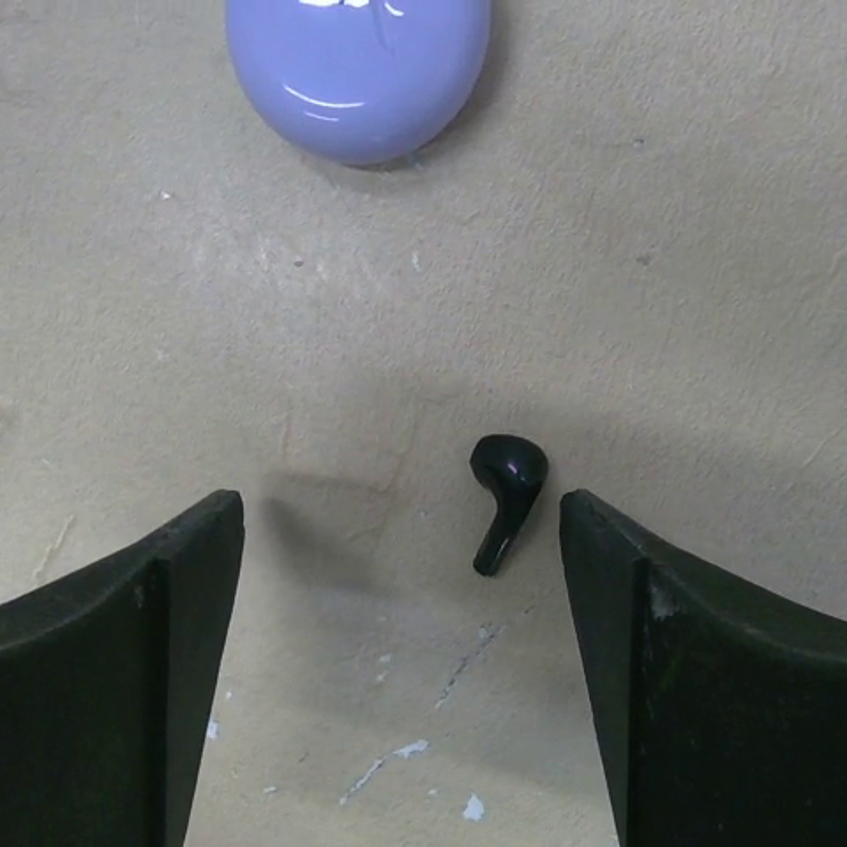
how far is the lavender case at (x=355, y=71) off the gripper centerline, left or right in millimetres? Answer in a sentence.
Seen from the wrist camera, the lavender case at (x=355, y=71) is offset from the fingertips by 8 millimetres to the left.
Give the lateral move that would center the gripper on the black earbud at (x=503, y=498). Use millimetres. Answer in a sentence.
Laterally, the black earbud at (x=503, y=498) lies away from the gripper tips by 22 millimetres to the right.
Moving forward 60 millimetres along where it's aimed, does the hand stay short of the lavender case at (x=355, y=71)? (yes/no)
no
